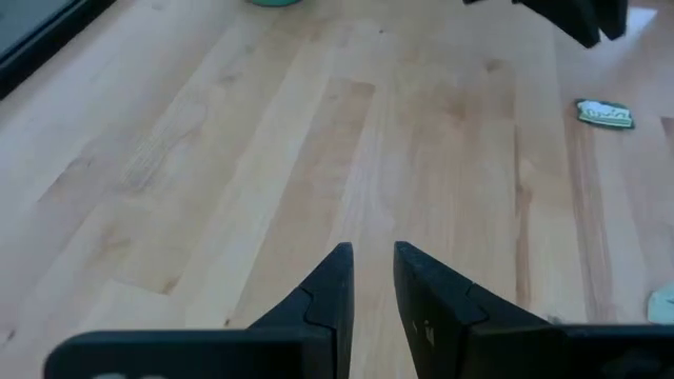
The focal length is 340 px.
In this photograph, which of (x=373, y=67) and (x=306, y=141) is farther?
(x=373, y=67)

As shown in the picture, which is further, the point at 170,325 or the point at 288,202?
the point at 288,202

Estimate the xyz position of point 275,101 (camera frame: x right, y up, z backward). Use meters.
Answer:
(-0.063, 0.090, -0.335)

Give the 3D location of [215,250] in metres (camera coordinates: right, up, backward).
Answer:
(-0.091, -0.041, -0.250)

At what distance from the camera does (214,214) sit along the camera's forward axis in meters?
0.266

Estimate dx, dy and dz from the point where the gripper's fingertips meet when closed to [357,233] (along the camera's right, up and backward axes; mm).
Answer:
(3, -11, -150)

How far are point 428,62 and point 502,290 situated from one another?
0.251 meters

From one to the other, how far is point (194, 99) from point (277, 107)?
84 millimetres

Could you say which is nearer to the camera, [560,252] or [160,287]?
[160,287]

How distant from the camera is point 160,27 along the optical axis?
0.398m

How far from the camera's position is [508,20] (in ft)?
1.376

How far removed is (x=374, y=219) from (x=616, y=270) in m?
0.181

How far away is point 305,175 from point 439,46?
231mm

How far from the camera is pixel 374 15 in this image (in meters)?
0.419

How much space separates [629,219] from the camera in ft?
0.888

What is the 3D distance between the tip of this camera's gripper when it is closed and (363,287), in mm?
136

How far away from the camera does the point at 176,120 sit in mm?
319

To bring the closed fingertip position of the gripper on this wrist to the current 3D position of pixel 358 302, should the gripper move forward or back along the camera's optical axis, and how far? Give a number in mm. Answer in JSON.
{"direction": "forward", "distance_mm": 122}

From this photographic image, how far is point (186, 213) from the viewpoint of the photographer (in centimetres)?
26.6

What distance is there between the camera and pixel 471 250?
0.254 meters

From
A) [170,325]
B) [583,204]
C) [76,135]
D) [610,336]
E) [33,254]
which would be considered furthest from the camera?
[76,135]

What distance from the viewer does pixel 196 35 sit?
0.392 meters

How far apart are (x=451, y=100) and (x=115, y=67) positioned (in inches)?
13.89

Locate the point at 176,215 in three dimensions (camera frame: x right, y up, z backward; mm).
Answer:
(-127, -17, -265)

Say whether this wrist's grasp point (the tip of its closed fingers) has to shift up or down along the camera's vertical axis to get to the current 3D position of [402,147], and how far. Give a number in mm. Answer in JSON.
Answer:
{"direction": "up", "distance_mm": 60}

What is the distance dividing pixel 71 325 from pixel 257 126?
20.2cm

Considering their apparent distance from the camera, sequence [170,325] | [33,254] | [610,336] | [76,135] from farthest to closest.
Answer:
[76,135] → [33,254] → [170,325] → [610,336]
